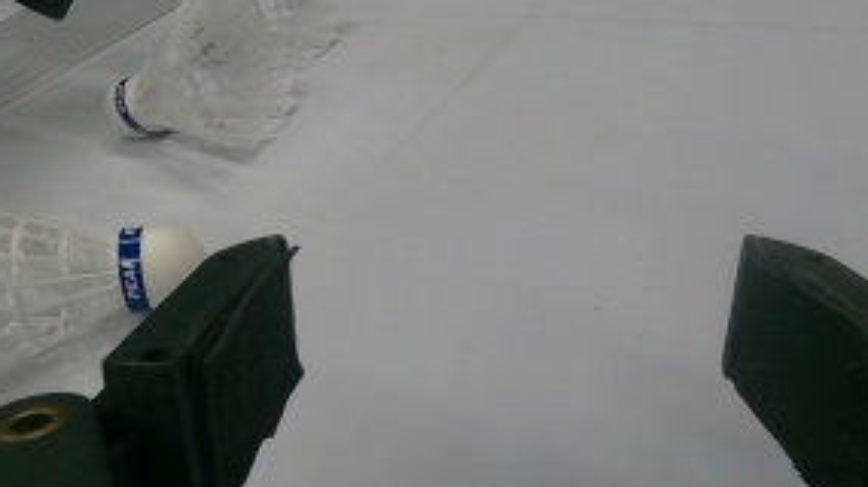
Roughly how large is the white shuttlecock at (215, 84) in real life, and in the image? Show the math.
Physical span ≈ 6.2 cm
Edges: (176, 134), (266, 22)
Span in the image = √((266 − 176)² + (134 − 22)²) = 144 px
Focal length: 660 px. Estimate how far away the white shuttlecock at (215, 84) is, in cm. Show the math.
Depth = focal length × physical span ÷ span in the image = 660 × 6.2 ÷ 144 = 28.4 cm
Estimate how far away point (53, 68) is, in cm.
37.6
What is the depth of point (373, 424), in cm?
15.8
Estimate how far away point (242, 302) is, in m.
0.079
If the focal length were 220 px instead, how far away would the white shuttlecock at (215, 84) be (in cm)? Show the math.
Depth = focal length × physical span ÷ span in the image = 220 × 6.2 ÷ 144 = 9.5 cm
